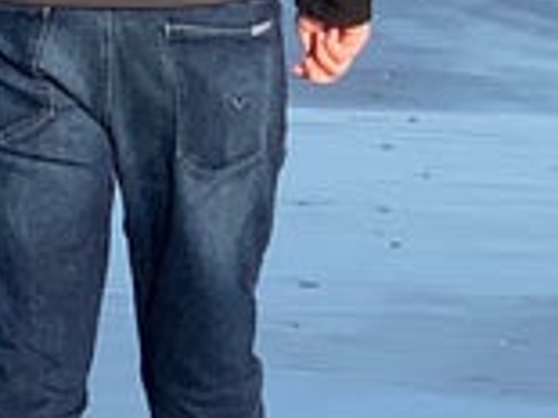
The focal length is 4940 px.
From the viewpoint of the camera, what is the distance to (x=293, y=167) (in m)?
11.6

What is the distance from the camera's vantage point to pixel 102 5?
5693 mm

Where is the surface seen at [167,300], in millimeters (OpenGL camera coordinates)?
(-133, -110, -5906)

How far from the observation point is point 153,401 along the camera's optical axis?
6.05m

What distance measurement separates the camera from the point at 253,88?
578 cm

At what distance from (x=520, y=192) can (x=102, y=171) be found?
5.75 meters

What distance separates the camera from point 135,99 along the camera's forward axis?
5739mm

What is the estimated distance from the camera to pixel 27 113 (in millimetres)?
5751

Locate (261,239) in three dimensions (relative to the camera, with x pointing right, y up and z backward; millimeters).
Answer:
(-21, -36, -5877)

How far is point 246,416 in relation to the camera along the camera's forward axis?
601cm

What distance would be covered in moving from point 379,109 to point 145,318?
276 inches

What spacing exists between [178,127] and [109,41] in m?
0.13

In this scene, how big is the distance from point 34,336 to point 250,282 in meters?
0.27

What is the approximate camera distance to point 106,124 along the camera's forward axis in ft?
18.9

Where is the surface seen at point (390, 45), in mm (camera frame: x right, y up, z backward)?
(325, 479, -14485)

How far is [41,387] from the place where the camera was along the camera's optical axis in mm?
5889

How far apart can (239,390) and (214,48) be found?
0.47 meters
